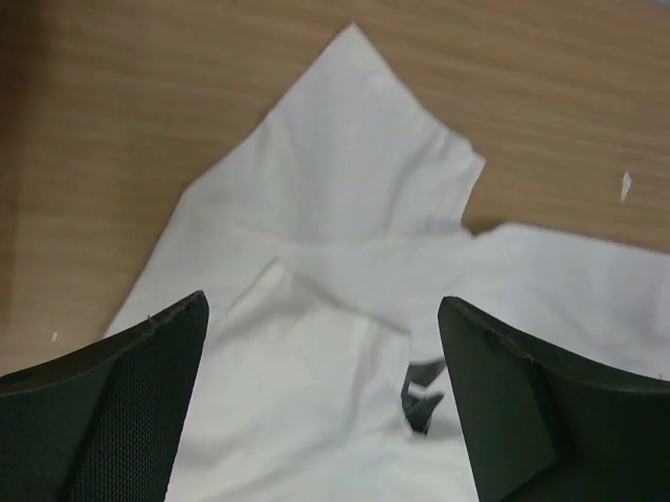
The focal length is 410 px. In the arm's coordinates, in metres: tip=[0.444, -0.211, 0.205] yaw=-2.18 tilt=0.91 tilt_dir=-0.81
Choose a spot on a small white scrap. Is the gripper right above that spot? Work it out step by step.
Small white scrap: pixel (626, 177)
Spot straight below the gripper: (270, 278)
Error right in the picture ≈ 0.360 m
Error up in the picture ≈ 0.100 m
Picture right, in the arm's axes = (cos(yaw), sin(yaw)) = (cos(-2.18), sin(-2.18)) = (-0.572, -0.820)
Picture up, in the arm's axes = (-sin(yaw), cos(yaw)) = (0.820, -0.572)
Move = error right × picture right + error up × picture up = 0.360 × (-0.572, -0.820) + 0.100 × (0.820, -0.572) = (-0.124, -0.352) m
New position = tip + move = (0.444, -0.211) + (-0.124, -0.352) = (0.320, -0.563) m
Length of the move = √((-0.124)² + (-0.352)²) = 0.373 m
Lined up (within 0.02 m)? 0.373 ≥ 0.02, so no
